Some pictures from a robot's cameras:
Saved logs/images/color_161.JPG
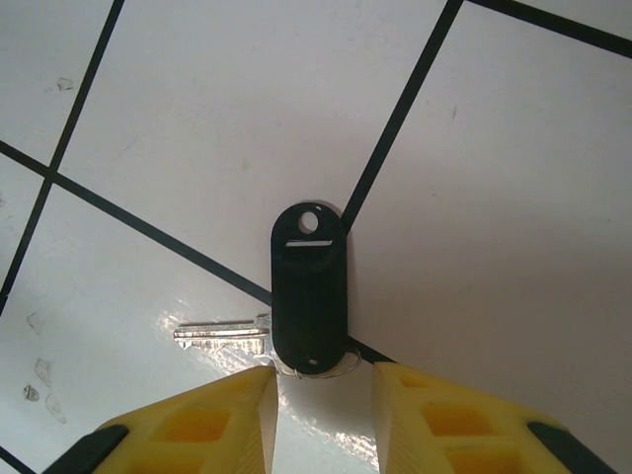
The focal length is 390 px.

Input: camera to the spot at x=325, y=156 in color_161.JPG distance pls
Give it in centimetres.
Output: 11.3
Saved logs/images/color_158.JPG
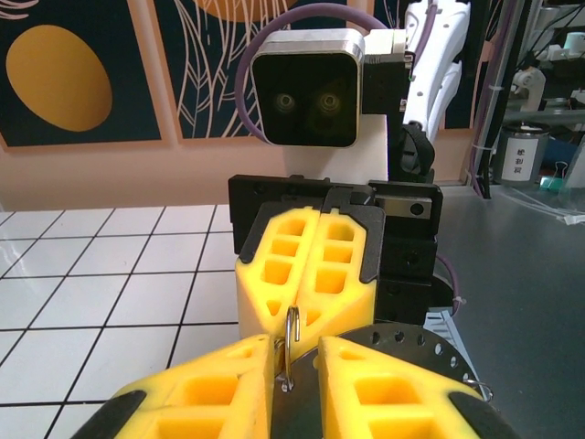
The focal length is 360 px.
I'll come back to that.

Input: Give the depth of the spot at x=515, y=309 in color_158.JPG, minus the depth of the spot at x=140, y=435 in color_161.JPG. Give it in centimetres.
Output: 39.4
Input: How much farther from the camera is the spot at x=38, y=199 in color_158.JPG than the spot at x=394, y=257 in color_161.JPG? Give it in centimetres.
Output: 65.5
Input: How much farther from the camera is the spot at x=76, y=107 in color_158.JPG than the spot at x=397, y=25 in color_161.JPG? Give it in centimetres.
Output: 55.8
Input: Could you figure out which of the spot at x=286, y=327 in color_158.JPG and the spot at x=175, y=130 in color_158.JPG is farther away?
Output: spot at x=175, y=130 in color_158.JPG
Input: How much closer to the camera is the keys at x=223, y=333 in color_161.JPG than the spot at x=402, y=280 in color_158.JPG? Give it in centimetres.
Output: 5.3
